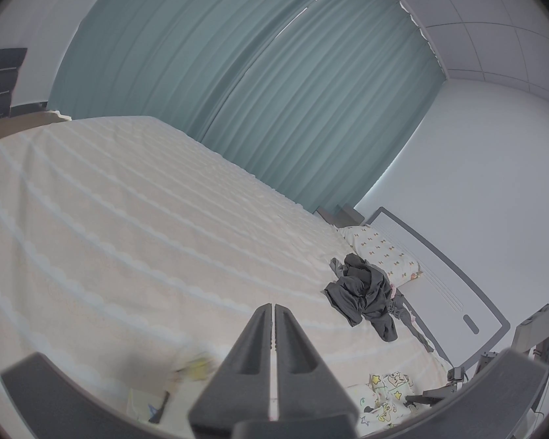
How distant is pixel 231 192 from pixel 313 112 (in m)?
1.087

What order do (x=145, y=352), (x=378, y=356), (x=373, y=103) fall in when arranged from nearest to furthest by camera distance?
1. (x=145, y=352)
2. (x=378, y=356)
3. (x=373, y=103)

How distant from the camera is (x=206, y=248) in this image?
320mm

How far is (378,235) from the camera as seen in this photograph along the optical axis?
1.376 meters

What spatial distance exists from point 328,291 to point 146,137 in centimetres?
84.9

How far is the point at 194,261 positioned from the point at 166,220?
107mm

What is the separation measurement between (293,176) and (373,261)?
0.955 m

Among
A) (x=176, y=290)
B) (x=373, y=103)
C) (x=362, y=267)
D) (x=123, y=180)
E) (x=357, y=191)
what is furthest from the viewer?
(x=357, y=191)

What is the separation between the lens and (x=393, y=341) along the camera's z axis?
0.435 metres

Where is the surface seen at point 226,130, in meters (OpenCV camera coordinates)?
(-0.366, -0.674, 1.175)

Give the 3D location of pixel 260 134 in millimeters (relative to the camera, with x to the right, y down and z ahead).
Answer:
(-108, -666, 1250)

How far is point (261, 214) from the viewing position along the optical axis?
0.643 m

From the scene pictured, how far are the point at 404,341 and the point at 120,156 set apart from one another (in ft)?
3.857

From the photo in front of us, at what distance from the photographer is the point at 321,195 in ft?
5.553

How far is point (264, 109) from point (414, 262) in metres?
1.604

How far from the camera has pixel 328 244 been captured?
0.915 meters

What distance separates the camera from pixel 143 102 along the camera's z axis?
911 millimetres

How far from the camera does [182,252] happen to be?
272mm

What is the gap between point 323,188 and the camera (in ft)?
5.368

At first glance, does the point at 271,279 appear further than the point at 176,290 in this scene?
Yes

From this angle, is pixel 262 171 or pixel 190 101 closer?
pixel 190 101

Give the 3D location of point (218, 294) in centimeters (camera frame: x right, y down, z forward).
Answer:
(-9.0, 12.1, 25.3)

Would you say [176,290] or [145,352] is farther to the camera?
[176,290]
